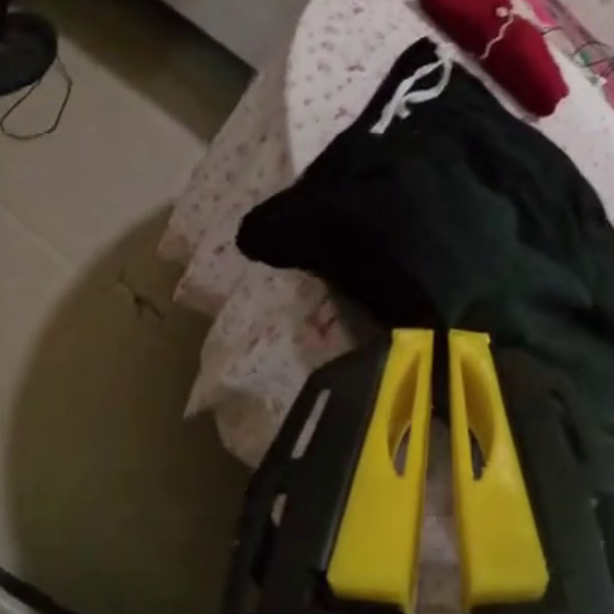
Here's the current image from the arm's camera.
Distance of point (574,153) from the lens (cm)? about 55.3 centimeters
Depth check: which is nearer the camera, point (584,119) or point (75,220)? point (584,119)
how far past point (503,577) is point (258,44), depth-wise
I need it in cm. about 98.0 centimeters
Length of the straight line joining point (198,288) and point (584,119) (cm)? about 77.3 centimeters
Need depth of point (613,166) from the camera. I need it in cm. about 64.4 centimeters
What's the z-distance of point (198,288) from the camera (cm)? about 52.5 centimeters
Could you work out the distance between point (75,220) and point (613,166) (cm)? about 117.3 centimeters
